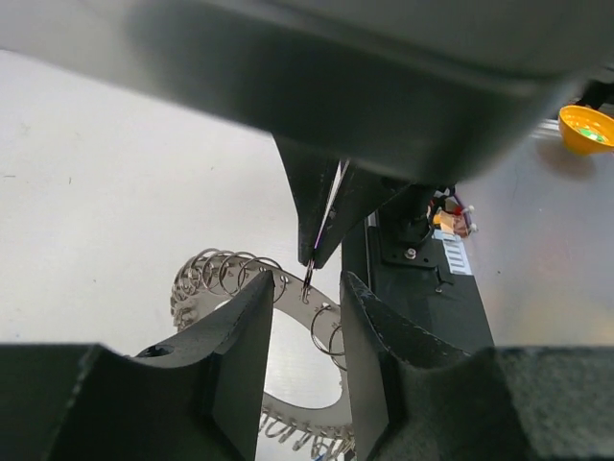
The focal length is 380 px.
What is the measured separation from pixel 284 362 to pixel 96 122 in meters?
0.448

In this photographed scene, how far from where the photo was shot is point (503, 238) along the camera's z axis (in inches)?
20.54

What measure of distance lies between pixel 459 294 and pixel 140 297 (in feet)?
1.156

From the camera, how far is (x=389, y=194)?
0.392 feet

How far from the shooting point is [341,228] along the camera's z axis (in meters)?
0.143

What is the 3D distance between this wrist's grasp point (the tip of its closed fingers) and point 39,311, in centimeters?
32.9

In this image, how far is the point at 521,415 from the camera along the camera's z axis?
30 mm

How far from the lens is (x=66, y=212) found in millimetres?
433

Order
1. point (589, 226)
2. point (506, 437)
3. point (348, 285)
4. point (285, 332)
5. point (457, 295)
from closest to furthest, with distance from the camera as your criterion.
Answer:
1. point (506, 437)
2. point (348, 285)
3. point (285, 332)
4. point (457, 295)
5. point (589, 226)

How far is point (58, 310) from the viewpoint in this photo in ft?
1.167

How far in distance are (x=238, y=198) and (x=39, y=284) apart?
0.771 feet

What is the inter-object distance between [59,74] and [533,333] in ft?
2.589

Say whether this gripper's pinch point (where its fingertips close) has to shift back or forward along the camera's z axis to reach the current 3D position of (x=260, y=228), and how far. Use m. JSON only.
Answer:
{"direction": "forward", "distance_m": 0.317}

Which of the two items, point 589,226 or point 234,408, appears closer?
point 234,408

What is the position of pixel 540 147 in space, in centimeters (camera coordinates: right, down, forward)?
(43.8, -16.8, 70.6)

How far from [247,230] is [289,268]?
0.241 ft

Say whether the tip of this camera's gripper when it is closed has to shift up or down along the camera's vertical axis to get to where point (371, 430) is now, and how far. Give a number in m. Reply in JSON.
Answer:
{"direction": "down", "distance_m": 0.023}

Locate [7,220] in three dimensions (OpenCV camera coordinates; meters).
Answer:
(-0.335, -0.018, 0.413)

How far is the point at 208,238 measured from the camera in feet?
1.448

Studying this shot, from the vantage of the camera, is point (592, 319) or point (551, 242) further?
point (551, 242)

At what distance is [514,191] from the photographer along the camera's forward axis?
1.968 ft

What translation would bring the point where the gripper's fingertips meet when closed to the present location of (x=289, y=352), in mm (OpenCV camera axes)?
(-18, 96, 218)

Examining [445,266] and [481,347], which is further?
[445,266]

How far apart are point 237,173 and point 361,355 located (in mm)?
461

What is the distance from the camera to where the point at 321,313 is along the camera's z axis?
186mm

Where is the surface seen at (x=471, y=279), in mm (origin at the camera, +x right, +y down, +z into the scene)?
(199, 52, 460)

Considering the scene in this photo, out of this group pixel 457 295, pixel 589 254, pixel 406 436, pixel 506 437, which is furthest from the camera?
pixel 589 254
